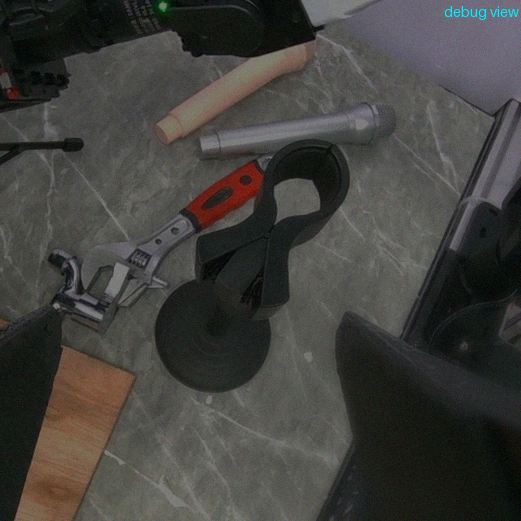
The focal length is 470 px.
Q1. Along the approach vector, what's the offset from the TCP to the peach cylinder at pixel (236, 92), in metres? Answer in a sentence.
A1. Ignoring sideways offset, the peach cylinder at pixel (236, 92) is ahead of the fingertips along the tool axis by 0.413 m.

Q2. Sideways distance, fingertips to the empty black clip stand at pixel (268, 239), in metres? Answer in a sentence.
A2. To be in line with the empty black clip stand at pixel (268, 239), the fingertips should slide 0.031 m to the right.

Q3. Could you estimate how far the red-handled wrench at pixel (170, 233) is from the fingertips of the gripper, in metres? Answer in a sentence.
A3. The Euclidean distance from the gripper fingertips to the red-handled wrench at pixel (170, 233) is 0.330 m.

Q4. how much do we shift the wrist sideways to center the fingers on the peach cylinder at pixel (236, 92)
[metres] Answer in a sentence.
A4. I need to move sideways to line up with the peach cylinder at pixel (236, 92), and the move is 0.024 m to the right.

